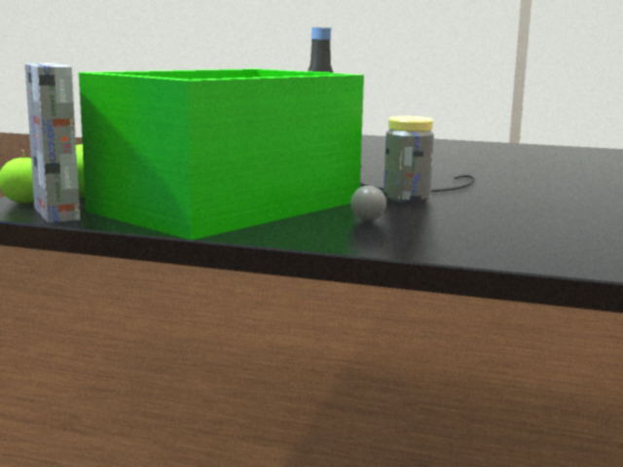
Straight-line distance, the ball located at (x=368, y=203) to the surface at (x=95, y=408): 107.8 cm.
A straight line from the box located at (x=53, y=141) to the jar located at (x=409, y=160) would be 45.1 cm long.
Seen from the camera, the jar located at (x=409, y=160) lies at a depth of 103.4 cm.
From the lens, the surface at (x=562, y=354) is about 209.6 cm away.
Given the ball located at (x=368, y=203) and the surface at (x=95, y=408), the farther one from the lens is the surface at (x=95, y=408).
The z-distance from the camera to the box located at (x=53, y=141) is 88.2 cm.
